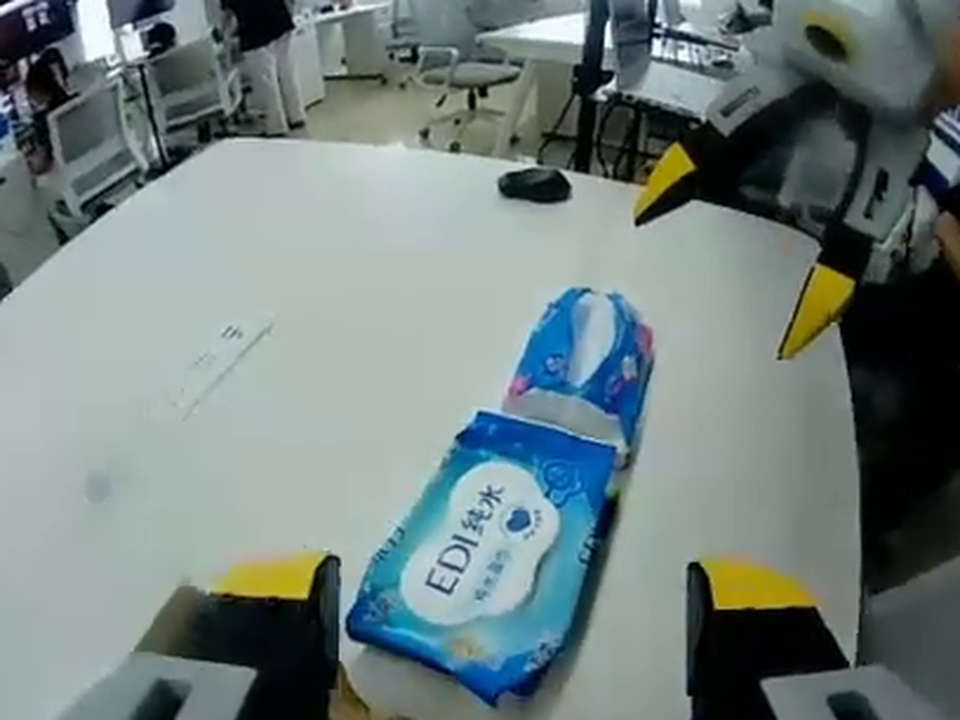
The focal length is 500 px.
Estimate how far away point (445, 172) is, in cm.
72.1
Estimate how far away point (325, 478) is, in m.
0.338
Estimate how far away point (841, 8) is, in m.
0.127
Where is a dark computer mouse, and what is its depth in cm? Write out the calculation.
Pixel: (535, 184)
Endpoints: (500, 185), (570, 185)
Size in the image = 570 − 500 = 70 px
Real size ≈ 9.7 cm
Distance = focal length × real size ÷ size in the image = 500 × 9.7 ÷ 70 = 69.3 cm
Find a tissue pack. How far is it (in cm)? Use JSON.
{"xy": [469, 591], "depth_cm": 24.3}
